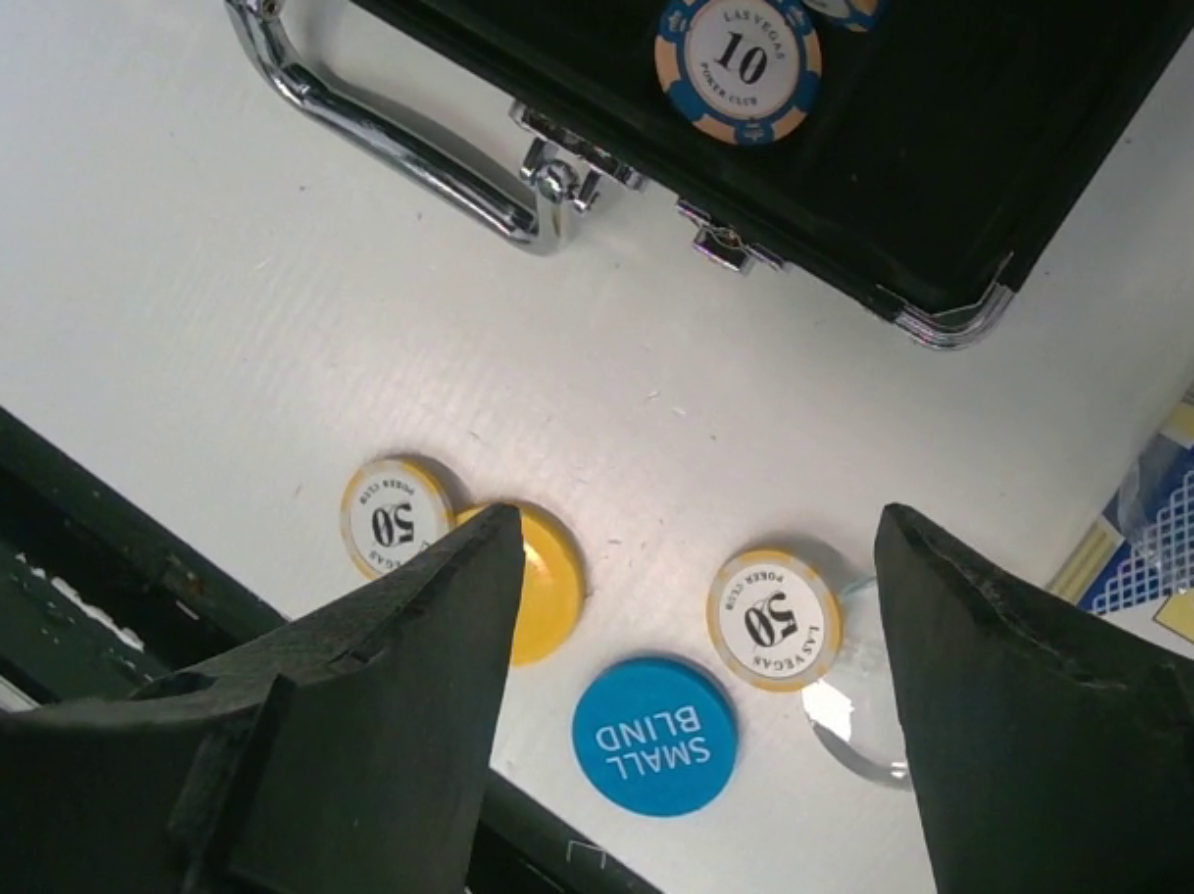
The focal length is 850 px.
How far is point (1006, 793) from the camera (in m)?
0.087
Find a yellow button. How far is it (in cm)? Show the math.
Location: (553, 575)
Edge pixels: (547, 656), (551, 519)
Apparent span = √((551 - 547)² + (656 - 519)²) = 137 px
True span ≈ 4.2 cm
Distance from the camera = focal length · true span / apparent span = 850 · 4.2 / 137 = 26.1 cm
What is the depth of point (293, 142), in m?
0.242
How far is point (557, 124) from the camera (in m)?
0.190
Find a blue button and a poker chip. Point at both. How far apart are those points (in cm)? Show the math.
Blue button: at (651, 712), depth ≈ 24.9 cm
Poker chip: at (740, 51), depth ≈ 19.2 cm
Gap in the image plane ≈ 17.2 cm
Depth gap = 24.9 - 19.2 = 5.7 cm
Straight-line distance = √(gap in the image plane² + depth gap²) = √(17.2² + 5.7²) = 18.1 cm
